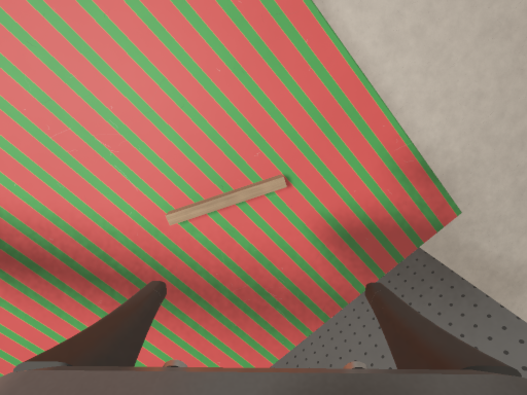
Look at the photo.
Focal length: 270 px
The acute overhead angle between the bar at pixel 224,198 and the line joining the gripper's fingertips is 18 degrees.
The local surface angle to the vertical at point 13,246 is 90 degrees.
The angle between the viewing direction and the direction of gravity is 17 degrees.
